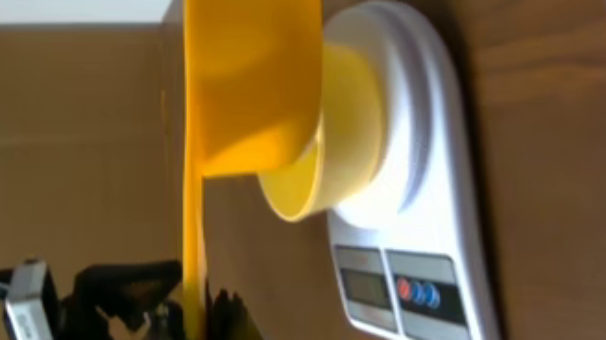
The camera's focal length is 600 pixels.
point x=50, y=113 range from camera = 41.6 in.
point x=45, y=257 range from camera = 40.7 in.
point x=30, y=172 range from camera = 40.8 in.
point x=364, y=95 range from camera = 13.9 in.
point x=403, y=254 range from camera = 15.2 in.
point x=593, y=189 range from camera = 11.4 in.
